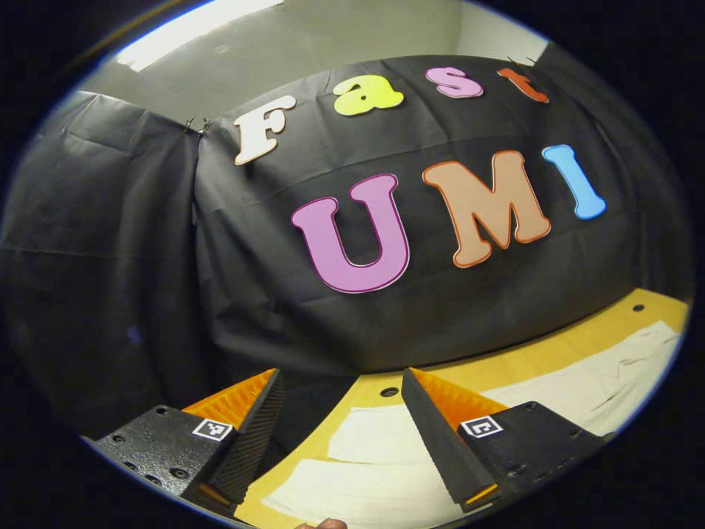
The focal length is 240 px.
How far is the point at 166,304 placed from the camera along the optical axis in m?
0.53

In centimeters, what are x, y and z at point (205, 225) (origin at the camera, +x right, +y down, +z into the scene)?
(-49.8, -15.6, 68.3)

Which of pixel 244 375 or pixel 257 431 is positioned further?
pixel 244 375

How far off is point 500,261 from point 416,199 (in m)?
0.30

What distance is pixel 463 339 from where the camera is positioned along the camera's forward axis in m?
0.60

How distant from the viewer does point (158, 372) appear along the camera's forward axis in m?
0.43

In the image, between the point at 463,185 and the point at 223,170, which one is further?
the point at 223,170

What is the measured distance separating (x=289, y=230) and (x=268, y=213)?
97 mm

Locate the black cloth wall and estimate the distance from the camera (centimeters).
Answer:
[314, 294], 65.5 centimeters

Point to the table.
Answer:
(521, 360)

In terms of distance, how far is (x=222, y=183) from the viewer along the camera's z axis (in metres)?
0.69

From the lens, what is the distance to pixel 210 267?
677 millimetres

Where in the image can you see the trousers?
[373, 455]

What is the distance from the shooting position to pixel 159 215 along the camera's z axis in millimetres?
560

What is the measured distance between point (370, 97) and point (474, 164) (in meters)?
0.41

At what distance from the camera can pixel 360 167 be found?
595 mm

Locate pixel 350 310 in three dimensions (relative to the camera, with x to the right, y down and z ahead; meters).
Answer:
(-0.005, 0.146, 0.647)

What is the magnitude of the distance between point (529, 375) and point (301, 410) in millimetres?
741

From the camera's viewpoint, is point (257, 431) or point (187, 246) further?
point (187, 246)

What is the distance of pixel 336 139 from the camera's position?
614mm
